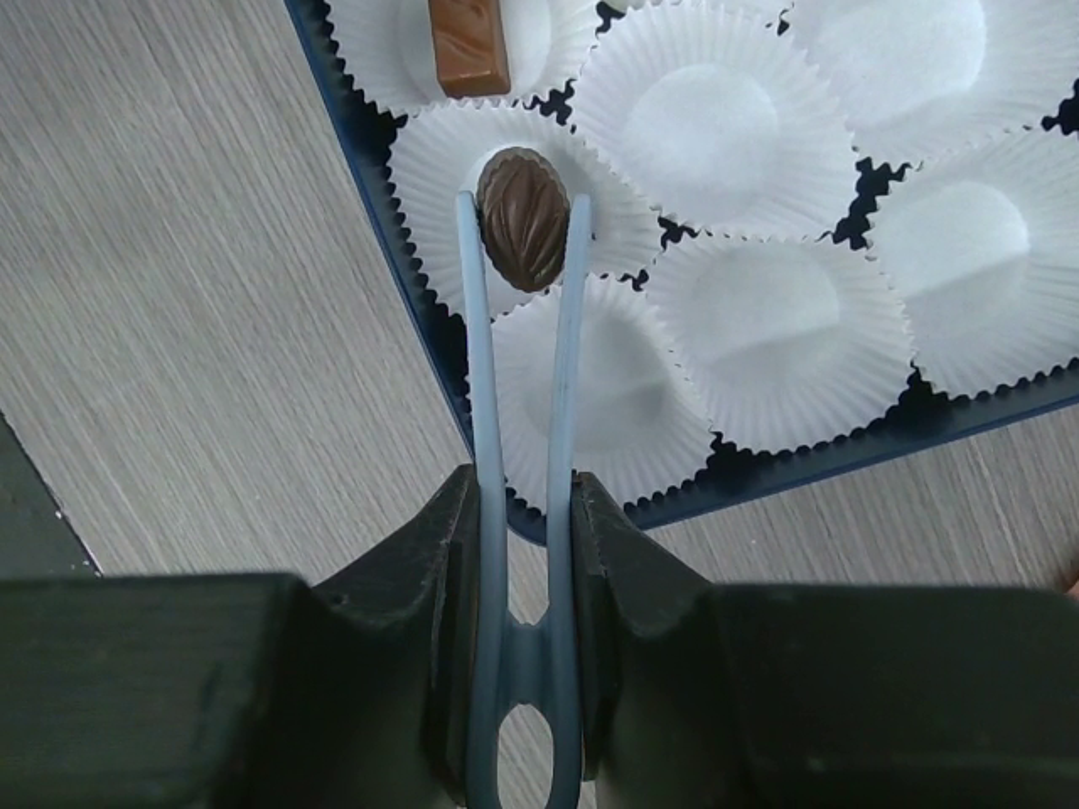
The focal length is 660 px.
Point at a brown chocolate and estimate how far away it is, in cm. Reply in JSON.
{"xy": [523, 201], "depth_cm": 15.4}
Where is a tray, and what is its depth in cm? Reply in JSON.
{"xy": [923, 422], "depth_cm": 17.4}
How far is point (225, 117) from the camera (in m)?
0.220
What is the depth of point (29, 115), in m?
0.228
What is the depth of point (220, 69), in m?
0.216
